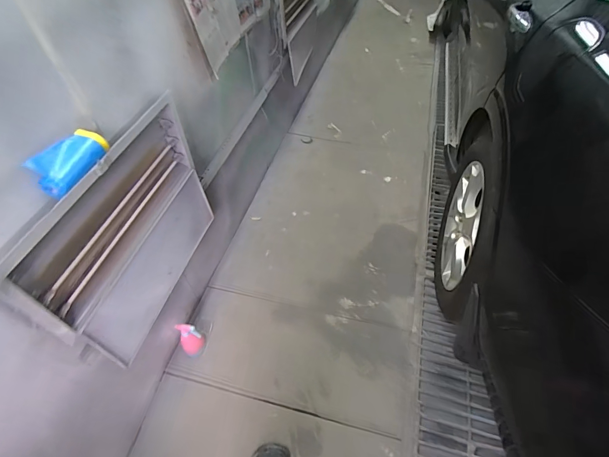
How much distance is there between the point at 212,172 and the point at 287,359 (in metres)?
0.83

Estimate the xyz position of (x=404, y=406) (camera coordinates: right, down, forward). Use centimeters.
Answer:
(36.0, 64.2, 125.3)

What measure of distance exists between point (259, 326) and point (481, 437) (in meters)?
0.89

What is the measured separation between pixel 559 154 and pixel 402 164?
3.388ft

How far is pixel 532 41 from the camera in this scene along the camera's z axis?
47.48 inches

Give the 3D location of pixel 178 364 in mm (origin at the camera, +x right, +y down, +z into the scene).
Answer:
(-510, 551, 1406)

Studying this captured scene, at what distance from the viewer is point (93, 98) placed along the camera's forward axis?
0.85m

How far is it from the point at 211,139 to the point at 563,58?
1250 millimetres

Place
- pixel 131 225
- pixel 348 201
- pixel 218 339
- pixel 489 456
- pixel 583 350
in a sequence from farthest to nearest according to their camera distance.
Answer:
pixel 348 201 → pixel 218 339 → pixel 489 456 → pixel 131 225 → pixel 583 350

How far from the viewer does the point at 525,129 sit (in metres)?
1.20

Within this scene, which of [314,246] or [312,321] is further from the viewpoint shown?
[314,246]

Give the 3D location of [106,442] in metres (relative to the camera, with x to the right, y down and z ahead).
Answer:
(-0.649, 0.700, 1.140)

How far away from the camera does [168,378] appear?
135.3cm

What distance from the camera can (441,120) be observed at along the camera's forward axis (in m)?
2.16

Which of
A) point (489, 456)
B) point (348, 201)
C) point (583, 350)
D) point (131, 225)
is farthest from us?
point (348, 201)

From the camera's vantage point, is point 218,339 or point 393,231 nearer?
point 218,339

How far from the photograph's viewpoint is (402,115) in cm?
241.5

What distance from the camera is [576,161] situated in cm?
102.0

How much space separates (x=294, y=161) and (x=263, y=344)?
1.18 m

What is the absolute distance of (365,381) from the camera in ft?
4.34

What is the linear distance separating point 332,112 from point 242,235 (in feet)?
3.81

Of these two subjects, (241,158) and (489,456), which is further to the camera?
(241,158)

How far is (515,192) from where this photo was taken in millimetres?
1255
